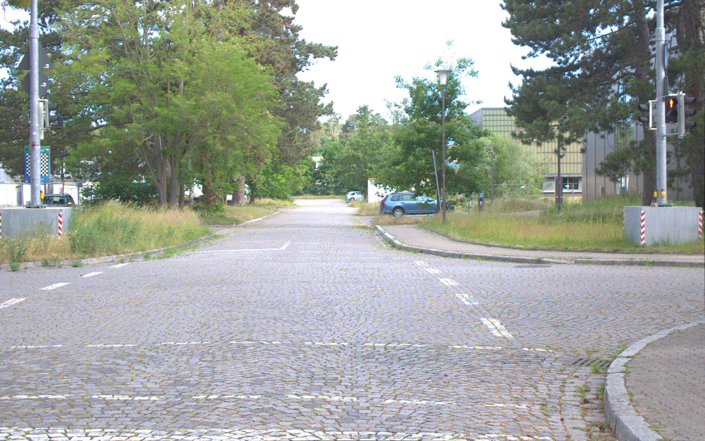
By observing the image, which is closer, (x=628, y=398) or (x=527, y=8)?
(x=628, y=398)

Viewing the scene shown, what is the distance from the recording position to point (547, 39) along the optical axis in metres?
43.3

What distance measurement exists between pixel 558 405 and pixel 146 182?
172ft

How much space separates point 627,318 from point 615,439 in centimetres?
701

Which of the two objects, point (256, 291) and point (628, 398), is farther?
point (256, 291)

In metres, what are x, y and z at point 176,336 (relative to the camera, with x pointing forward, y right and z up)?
(12.82, -1.77, -1.21)

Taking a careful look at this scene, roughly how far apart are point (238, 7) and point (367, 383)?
2130 inches

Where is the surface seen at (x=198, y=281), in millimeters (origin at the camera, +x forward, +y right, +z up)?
(20610, -2492, -1061)

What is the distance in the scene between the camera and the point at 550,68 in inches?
1794

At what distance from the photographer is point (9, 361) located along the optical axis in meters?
11.3

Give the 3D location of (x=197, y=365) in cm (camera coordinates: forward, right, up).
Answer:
(1099, -133, -129)

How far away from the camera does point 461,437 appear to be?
8048 millimetres

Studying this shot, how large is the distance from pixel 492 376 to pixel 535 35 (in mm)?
34158

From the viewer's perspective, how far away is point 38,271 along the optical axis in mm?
23820

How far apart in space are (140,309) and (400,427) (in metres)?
8.07

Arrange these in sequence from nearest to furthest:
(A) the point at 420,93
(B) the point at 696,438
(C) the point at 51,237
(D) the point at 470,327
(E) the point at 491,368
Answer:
(B) the point at 696,438 < (E) the point at 491,368 < (D) the point at 470,327 < (C) the point at 51,237 < (A) the point at 420,93

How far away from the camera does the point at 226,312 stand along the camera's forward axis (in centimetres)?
1536

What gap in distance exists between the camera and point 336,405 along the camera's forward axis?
29.6ft

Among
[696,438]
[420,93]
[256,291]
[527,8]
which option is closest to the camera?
[696,438]

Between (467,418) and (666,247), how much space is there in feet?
67.1

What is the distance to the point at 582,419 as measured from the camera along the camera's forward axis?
883 cm

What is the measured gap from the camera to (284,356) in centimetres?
1145
